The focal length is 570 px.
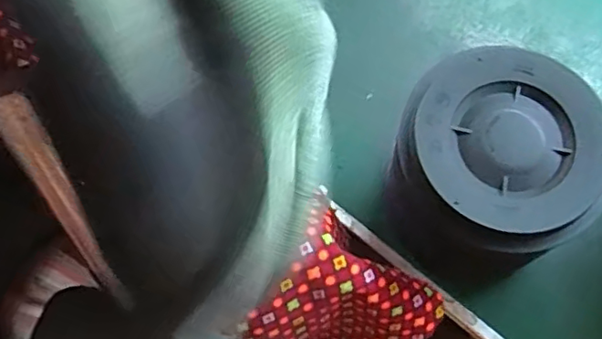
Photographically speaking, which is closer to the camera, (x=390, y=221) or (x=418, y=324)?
(x=418, y=324)

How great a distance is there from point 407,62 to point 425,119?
15.9 cm

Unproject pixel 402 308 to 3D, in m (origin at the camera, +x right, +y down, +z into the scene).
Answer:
(0.063, 0.086, 0.347)

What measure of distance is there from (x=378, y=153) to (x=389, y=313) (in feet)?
0.452

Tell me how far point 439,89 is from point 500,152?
0.049 metres

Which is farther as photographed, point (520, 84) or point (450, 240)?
point (450, 240)

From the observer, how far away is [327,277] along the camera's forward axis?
0.323m

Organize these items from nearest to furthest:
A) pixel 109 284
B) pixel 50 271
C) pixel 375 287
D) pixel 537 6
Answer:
pixel 109 284 → pixel 50 271 → pixel 375 287 → pixel 537 6

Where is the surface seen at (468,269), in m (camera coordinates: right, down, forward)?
(0.122, 0.072, 0.405)

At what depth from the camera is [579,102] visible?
0.312 metres

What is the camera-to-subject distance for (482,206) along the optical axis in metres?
0.300

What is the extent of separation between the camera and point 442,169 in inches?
12.14

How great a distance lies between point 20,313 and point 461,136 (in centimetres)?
23.0

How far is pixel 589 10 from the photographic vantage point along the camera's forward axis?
0.474m

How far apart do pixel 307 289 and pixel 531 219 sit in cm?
12.9

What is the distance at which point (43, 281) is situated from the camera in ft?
0.706

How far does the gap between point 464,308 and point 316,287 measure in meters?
0.134

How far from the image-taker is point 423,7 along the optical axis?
47.8 cm

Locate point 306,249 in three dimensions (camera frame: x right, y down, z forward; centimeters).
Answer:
(0.3, 4.5, 32.0)

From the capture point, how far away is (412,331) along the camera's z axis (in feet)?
1.190

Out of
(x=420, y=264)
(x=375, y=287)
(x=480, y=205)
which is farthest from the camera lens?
(x=420, y=264)

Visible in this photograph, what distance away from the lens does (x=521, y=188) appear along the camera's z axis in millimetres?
308

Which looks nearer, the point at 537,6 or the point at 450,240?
the point at 450,240
